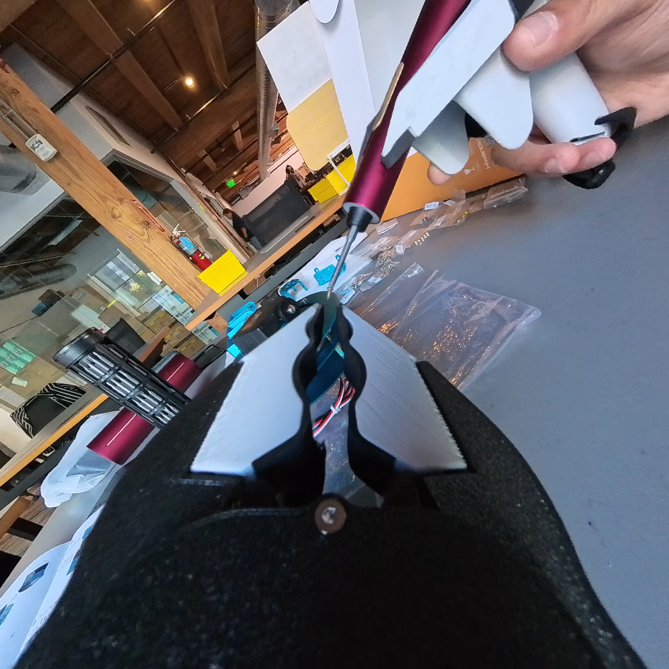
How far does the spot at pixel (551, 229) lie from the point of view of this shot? about 24.3 centimetres
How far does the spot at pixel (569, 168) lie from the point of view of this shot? about 16.4 centimetres
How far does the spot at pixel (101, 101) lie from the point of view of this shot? about 409.4 centimetres
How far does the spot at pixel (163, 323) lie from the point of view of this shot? about 405.3 centimetres
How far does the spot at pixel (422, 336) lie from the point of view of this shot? about 24.2 centimetres
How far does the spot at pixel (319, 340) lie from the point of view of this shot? about 13.2 centimetres
